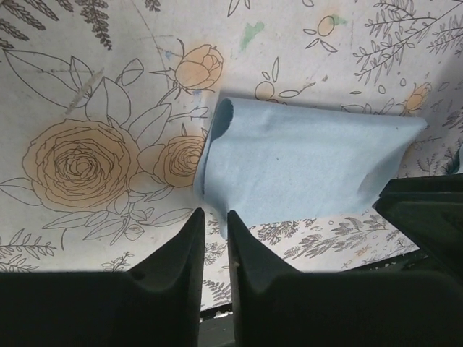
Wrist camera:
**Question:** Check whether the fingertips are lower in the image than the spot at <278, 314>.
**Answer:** No

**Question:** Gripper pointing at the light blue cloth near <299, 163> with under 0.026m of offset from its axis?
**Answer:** No

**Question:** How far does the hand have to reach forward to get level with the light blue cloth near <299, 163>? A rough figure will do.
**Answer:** 3cm

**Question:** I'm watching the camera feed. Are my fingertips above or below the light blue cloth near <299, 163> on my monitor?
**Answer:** Below

